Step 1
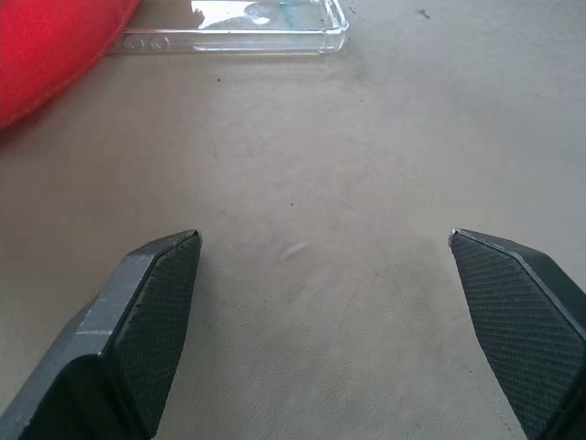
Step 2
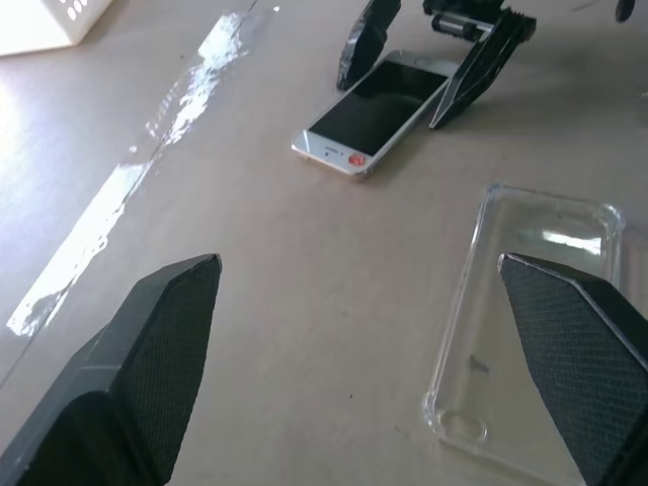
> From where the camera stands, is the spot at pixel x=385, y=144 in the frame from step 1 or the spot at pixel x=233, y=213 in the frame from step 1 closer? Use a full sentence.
In the depth comparison of the spot at pixel x=385, y=144 in the frame from step 1 and the spot at pixel x=233, y=213 in the frame from step 1, the closer one is the spot at pixel x=233, y=213 in the frame from step 1.
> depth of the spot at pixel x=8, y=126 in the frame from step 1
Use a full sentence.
The distance between the lens and the spot at pixel x=8, y=126 in the frame from step 1 is 0.11 meters.
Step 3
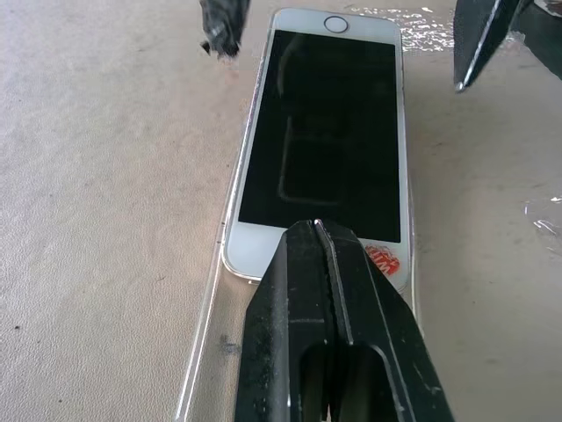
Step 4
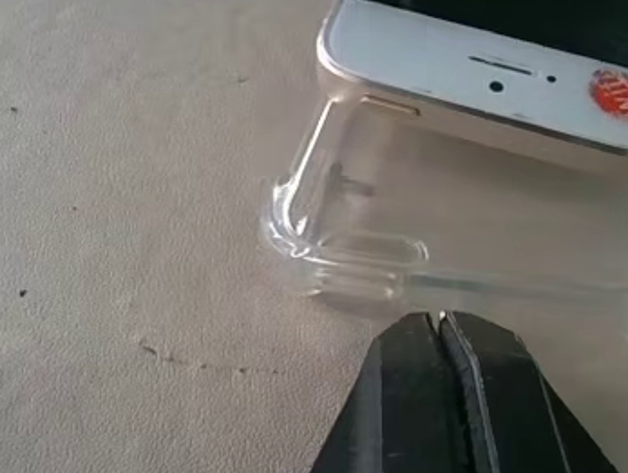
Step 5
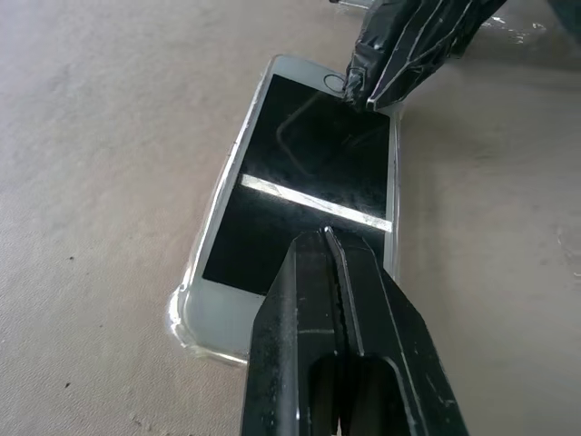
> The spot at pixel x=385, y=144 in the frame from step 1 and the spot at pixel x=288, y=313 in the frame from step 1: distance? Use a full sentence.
The straight-line distance between the spot at pixel x=385, y=144 in the frame from step 1 and the spot at pixel x=288, y=313 in the frame from step 1 is 0.07 meters.
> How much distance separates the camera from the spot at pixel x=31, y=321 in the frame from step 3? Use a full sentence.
The camera is separated from the spot at pixel x=31, y=321 in the frame from step 3 by 0.10 meters.
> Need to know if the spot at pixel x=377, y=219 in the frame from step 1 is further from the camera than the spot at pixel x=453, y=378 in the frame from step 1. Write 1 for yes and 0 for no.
1
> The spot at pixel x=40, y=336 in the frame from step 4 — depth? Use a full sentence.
The spot at pixel x=40, y=336 in the frame from step 4 sits 0.11 meters from the camera.
